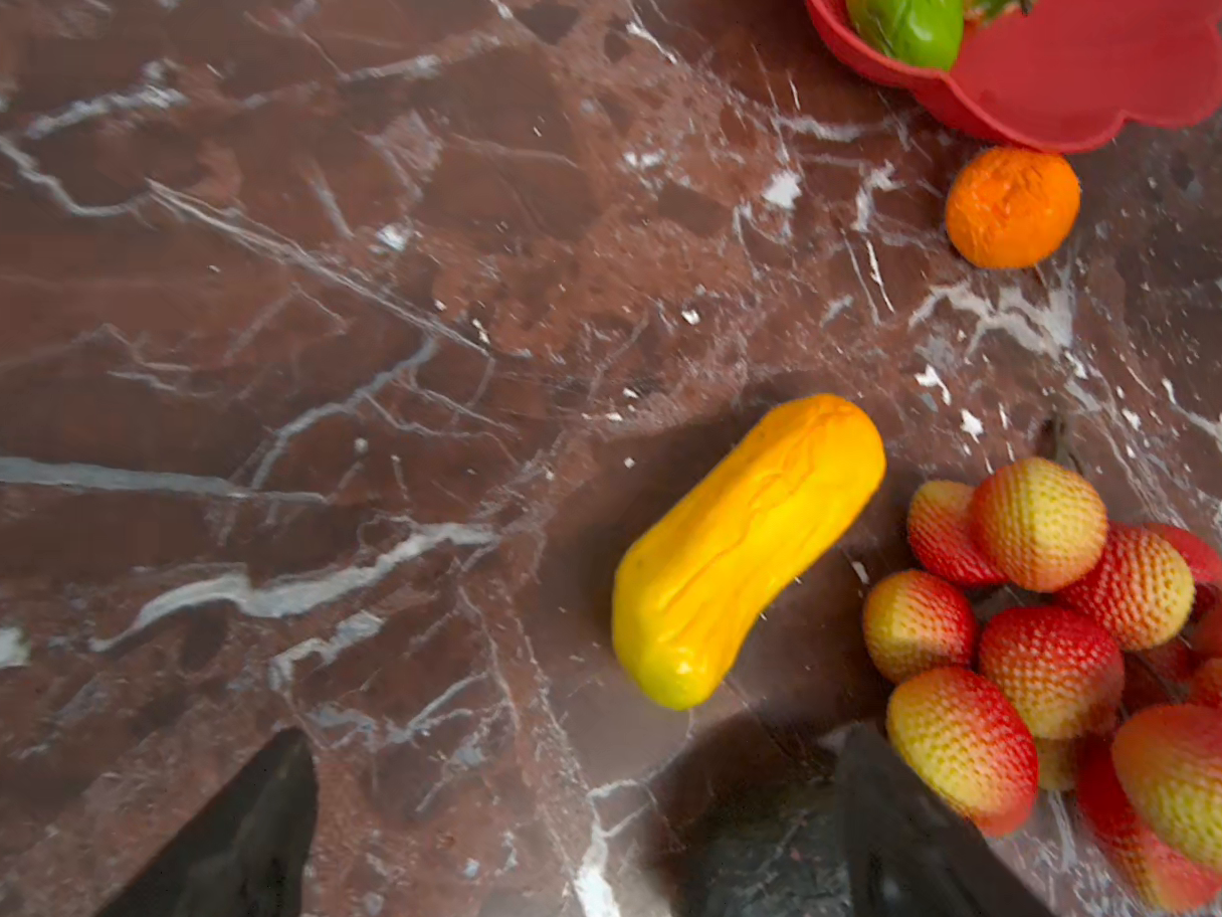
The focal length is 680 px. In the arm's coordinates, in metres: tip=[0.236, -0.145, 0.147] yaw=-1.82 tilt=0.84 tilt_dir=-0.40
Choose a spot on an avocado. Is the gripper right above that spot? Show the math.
Avocado: pixel (762, 870)
Where the gripper would land: (493, 707)
Offset right in the picture ≈ 0.072 m
Offset up in the picture ≈ -0.037 m
Picture right, in the arm's axes = (cos(yaw), sin(yaw)) = (cos(-1.82), sin(-1.82)) = (-0.247, -0.969)
Picture up, in the arm's axes = (-sin(yaw), cos(yaw)) = (0.969, -0.247)
Move = offset right * picture right + offset up * picture up = 0.072 * (-0.247, -0.969) + (-0.037) * (0.969, -0.247) = (-0.054, -0.061) m
Target = tip + move = (0.236, -0.145) + (-0.054, -0.061) = (0.182, -0.206) m
Length of the move = sqrt((-0.054)^2 + (-0.061)^2) = 0.081 m
Lined up (within 0.02 m)? 0.081 >= 0.02, so no
